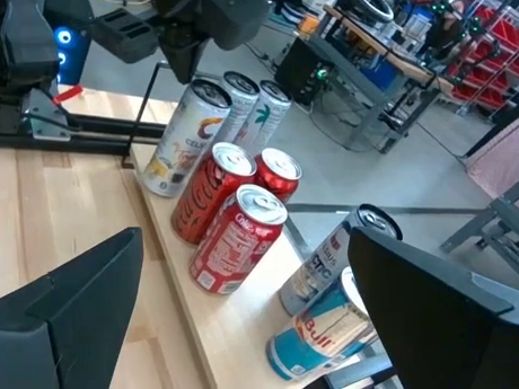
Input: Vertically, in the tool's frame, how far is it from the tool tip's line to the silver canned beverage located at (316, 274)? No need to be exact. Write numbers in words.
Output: down: one hundred eighty-two millimetres
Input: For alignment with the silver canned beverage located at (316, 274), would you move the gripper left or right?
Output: right
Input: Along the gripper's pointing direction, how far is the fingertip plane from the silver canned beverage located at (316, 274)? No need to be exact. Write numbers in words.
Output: two hundred forty-seven millimetres
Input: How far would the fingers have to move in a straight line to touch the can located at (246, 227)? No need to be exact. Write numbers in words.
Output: two hundred forty-four millimetres
